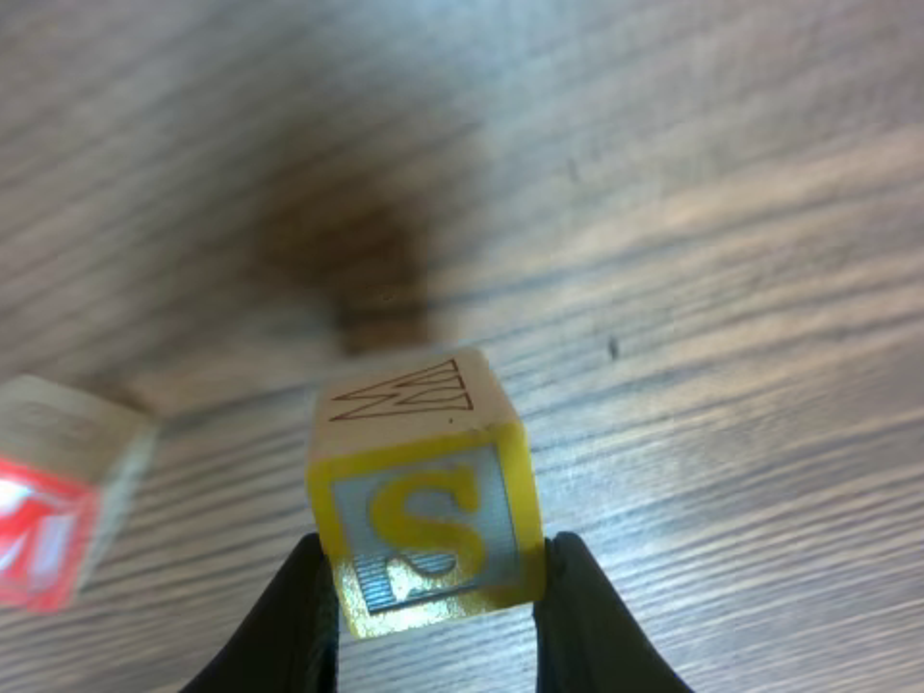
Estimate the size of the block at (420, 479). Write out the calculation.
Real size ≈ 3.9 cm
Endpoints: (396, 366), (450, 618)
Size in pixels = √((450 − 396)² + (618 − 366)²) = 258 px
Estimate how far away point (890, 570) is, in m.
0.17
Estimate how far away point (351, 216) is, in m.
0.12
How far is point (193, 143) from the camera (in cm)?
11.9
